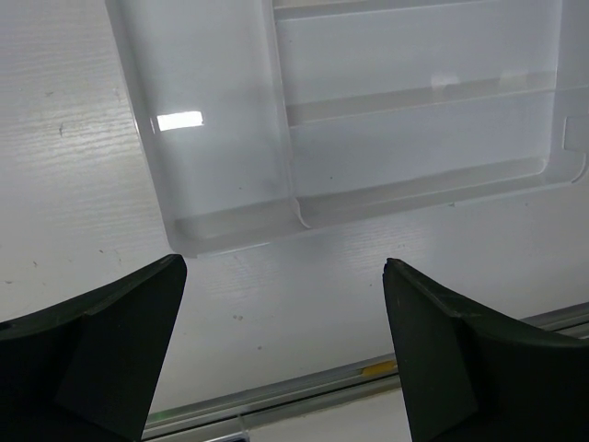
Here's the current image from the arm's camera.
what is distance between the surface at column 336, row 283 and the surface at column 198, row 126
Use inches.
=> 7.4 inches
what is distance between the surface at column 246, row 337 and the surface at column 181, row 309
Use inches.
=> 2.6 inches
what is distance between the surface at column 21, row 115 and the surface at column 214, row 101
Use inches.
=> 5.4 inches
